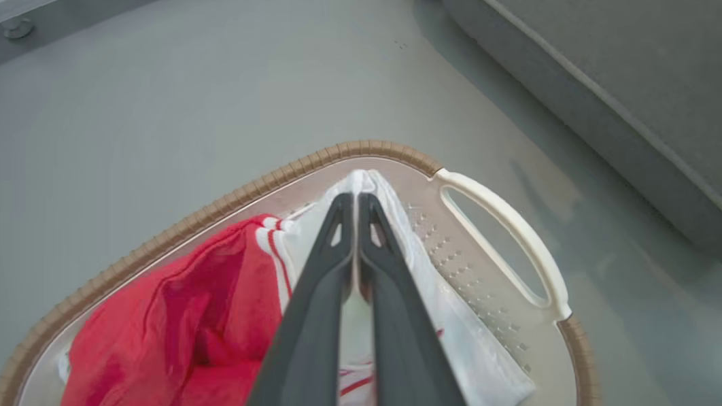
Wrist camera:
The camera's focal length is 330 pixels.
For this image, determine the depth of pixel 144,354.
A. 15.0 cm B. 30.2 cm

A

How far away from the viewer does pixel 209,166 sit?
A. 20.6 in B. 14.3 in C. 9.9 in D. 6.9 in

B

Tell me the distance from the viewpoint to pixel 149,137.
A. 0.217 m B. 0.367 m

B

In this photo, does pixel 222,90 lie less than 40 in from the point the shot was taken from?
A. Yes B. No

A

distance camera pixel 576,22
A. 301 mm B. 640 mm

A

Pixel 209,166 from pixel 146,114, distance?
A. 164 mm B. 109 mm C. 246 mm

B

